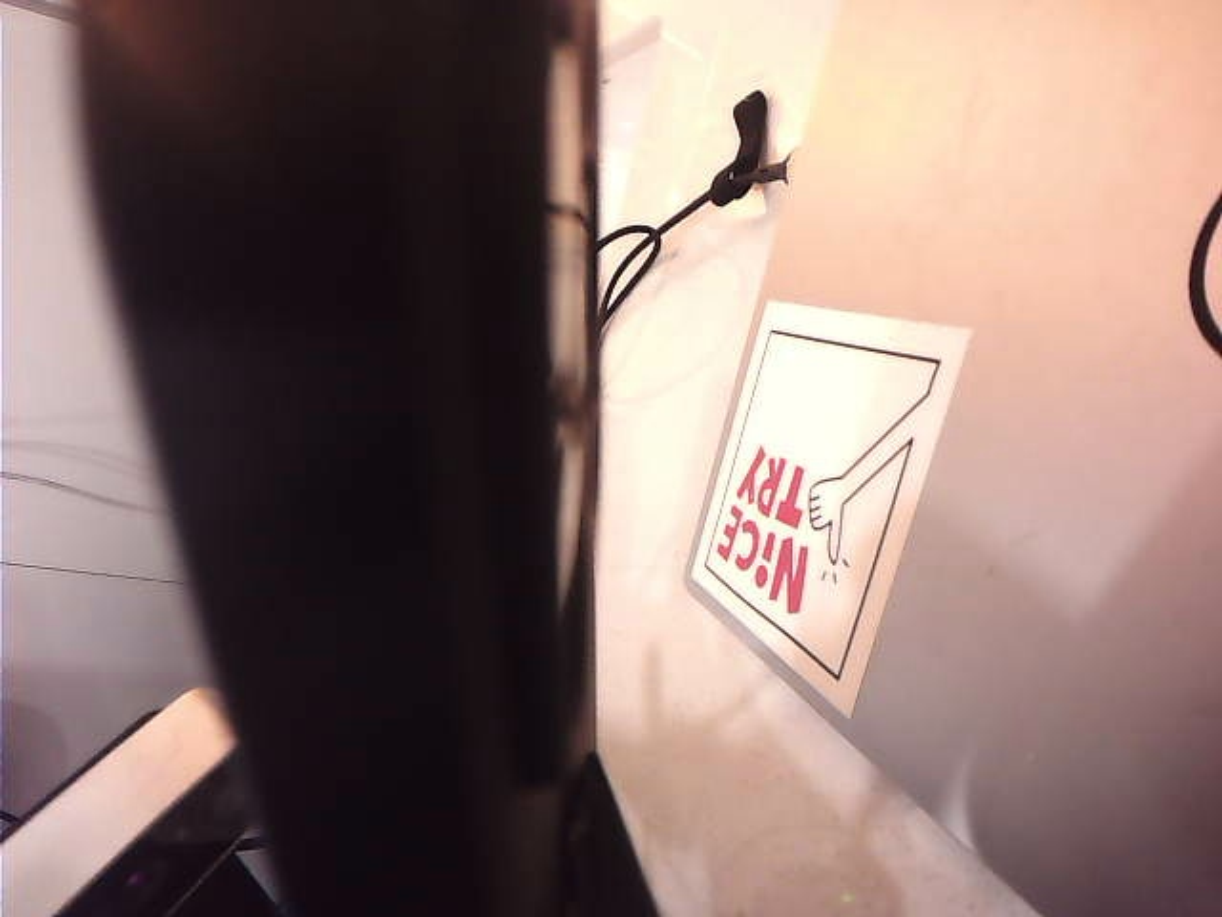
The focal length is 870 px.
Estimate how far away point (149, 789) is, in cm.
16.8
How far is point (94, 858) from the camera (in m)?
0.158
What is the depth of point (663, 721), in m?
0.303
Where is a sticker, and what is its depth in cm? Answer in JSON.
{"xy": [831, 505], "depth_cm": 21.9}
